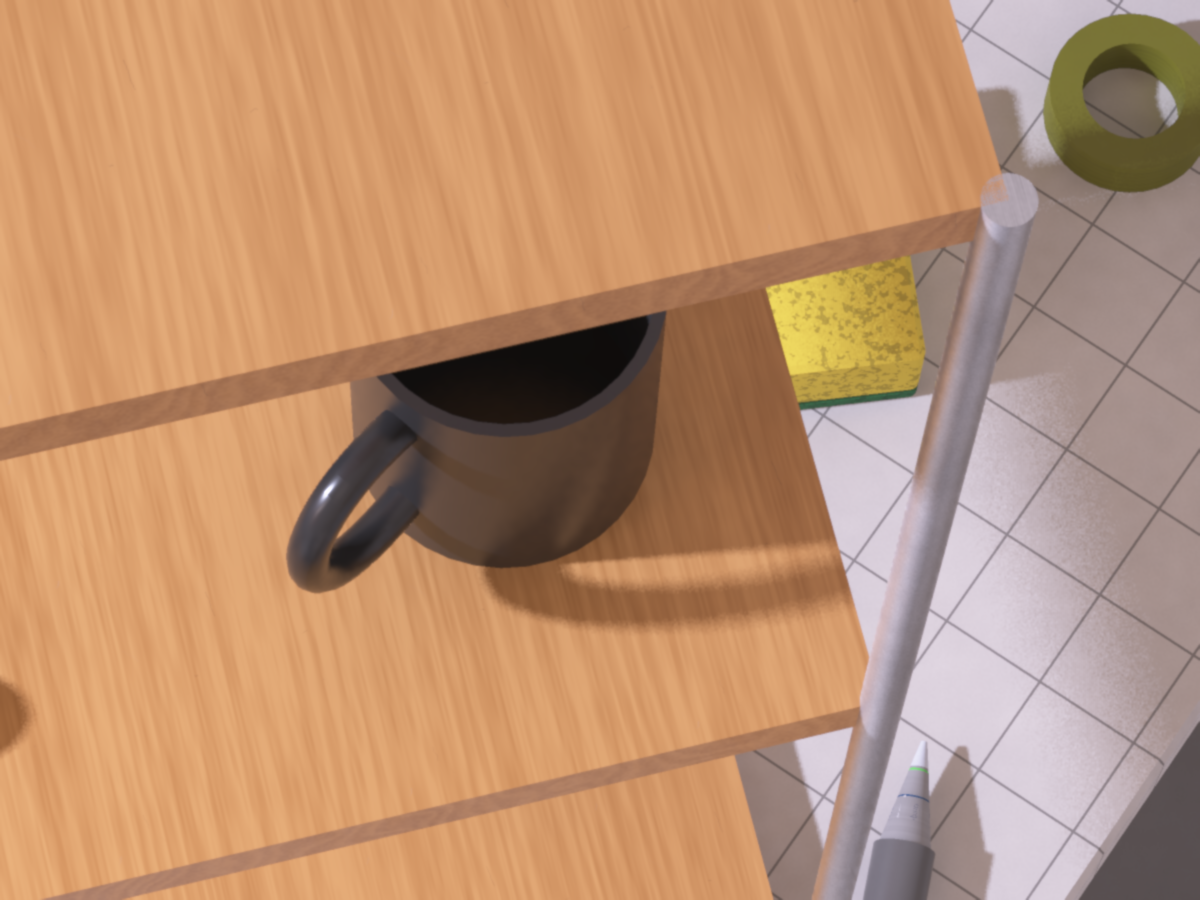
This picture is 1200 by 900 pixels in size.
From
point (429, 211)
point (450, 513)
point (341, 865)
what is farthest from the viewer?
point (341, 865)

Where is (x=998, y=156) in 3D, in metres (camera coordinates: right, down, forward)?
(0.124, -0.091, 1.625)

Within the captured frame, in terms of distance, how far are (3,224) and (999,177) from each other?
0.178 metres

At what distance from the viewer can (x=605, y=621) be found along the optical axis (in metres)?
1.230

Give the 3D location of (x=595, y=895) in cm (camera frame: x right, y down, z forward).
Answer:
(-0.1, 13.0, 152.5)

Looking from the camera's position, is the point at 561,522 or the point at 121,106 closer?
the point at 121,106

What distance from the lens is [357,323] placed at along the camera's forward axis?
0.924 metres

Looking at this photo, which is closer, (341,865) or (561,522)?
(561,522)

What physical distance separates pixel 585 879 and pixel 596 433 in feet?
1.263

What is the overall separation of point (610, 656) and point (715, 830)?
0.314m

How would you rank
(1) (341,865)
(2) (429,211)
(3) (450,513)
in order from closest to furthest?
(2) (429,211), (3) (450,513), (1) (341,865)

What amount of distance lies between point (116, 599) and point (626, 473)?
12.5 cm

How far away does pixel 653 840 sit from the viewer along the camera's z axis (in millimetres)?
1531

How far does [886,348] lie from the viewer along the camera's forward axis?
1565mm

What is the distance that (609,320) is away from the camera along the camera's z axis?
941 millimetres

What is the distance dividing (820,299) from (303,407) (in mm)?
353

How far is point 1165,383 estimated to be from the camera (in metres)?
1.601

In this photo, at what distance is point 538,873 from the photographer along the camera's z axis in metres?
1.527

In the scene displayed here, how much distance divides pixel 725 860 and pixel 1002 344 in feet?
0.626

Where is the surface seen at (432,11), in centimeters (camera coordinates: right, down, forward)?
(-3.0, -7.9, 94.4)

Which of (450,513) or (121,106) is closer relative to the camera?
(121,106)

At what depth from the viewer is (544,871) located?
1527mm

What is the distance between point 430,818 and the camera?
1222 mm
